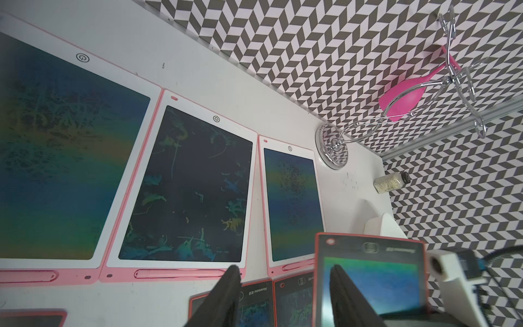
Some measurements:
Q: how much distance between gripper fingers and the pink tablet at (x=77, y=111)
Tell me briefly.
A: 13 inches from the fingertips.
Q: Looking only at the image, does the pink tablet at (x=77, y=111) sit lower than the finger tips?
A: No.
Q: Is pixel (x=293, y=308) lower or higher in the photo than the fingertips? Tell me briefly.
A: In the photo, pixel (x=293, y=308) appears lower than the fingertips.
